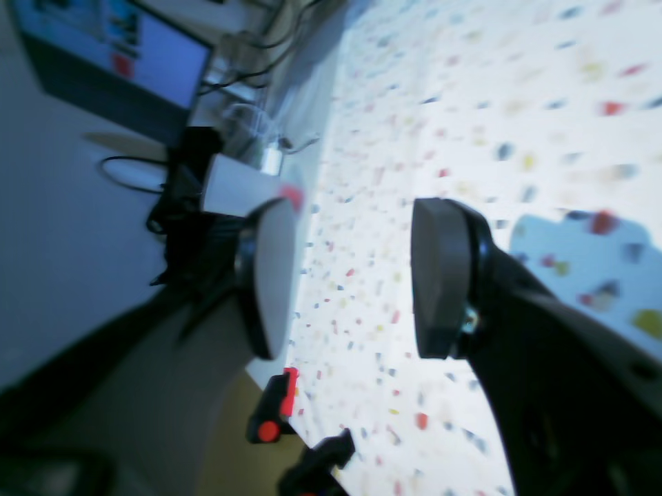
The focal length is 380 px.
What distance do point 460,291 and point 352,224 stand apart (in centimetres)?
33.8

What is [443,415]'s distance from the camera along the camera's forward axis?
0.766 feet

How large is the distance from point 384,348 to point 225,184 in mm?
363

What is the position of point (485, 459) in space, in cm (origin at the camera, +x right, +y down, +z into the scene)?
(8.6, 11.7, 19.9)

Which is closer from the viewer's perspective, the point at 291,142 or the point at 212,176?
the point at 212,176

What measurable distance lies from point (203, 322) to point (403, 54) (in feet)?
1.328

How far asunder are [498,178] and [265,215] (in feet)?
0.628

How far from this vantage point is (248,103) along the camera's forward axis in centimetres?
126.2

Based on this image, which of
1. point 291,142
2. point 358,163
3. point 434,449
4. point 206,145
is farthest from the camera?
point 206,145

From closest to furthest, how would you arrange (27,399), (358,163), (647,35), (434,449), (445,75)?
1. (27,399)
2. (647,35)
3. (434,449)
4. (445,75)
5. (358,163)

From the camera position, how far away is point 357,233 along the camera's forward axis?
39.9 cm

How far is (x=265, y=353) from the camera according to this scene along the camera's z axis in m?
0.101

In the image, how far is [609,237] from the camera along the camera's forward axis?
0.539ft

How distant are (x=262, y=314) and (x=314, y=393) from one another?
1.129 feet

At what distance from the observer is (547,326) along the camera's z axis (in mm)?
65

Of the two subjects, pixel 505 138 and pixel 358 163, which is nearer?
pixel 505 138

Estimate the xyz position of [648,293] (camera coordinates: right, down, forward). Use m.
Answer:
(0.133, 0.019, 0.145)

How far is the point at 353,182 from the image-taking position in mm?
439

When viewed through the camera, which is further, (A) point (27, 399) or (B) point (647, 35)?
(B) point (647, 35)

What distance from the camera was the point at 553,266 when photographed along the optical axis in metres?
0.187

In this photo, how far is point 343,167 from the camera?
475 millimetres

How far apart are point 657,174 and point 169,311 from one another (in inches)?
7.67

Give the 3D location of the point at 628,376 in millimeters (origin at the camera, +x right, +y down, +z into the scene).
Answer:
(43, 19, 50)
